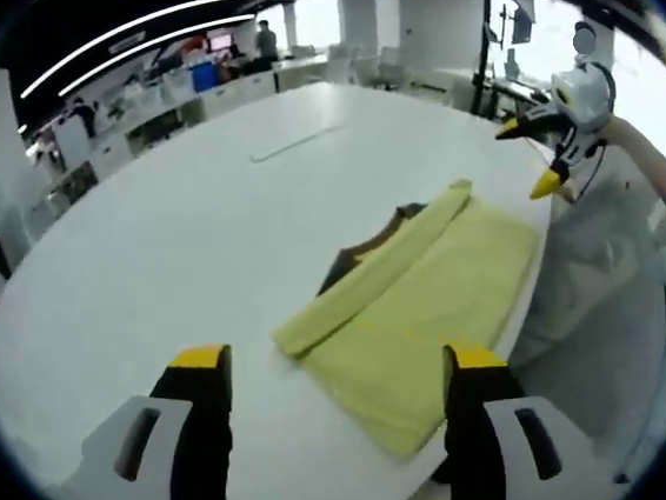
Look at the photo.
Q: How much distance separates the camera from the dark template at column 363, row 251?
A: Approx. 12.5 inches
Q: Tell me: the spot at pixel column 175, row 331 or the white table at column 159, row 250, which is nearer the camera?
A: The spot at pixel column 175, row 331
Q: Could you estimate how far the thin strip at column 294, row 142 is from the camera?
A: Approx. 22.5 inches
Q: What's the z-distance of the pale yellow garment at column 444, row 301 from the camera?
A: Approx. 10.0 inches
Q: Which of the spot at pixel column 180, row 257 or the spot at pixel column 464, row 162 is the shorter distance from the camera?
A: The spot at pixel column 180, row 257
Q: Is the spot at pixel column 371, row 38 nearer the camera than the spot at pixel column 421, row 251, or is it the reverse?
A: The spot at pixel column 421, row 251
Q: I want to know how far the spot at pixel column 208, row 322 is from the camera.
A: Approx. 10.3 inches
